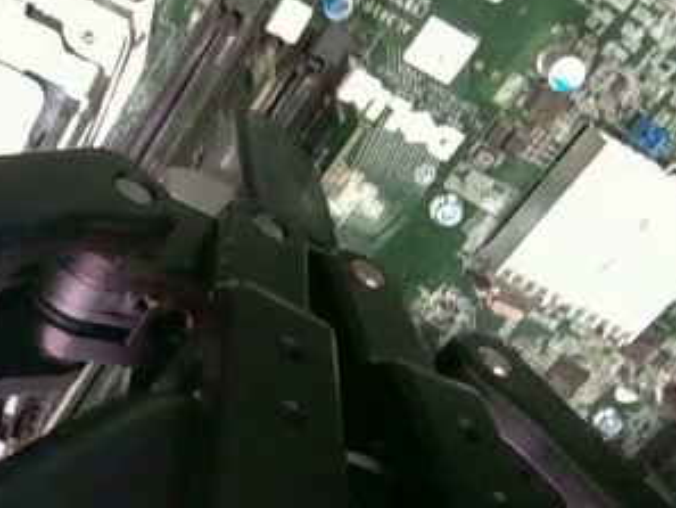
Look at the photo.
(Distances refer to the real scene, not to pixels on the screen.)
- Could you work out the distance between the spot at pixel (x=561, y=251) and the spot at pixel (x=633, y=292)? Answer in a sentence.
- My estimate is 2.2 centimeters.
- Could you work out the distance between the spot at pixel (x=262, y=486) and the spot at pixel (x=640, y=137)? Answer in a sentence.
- My estimate is 17.0 centimeters.
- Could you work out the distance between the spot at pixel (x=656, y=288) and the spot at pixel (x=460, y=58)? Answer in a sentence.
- My estimate is 7.8 centimeters.
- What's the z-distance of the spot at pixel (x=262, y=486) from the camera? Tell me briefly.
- 7.6 centimeters or so.
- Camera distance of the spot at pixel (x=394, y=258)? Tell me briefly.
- 23.7 centimeters, roughly.
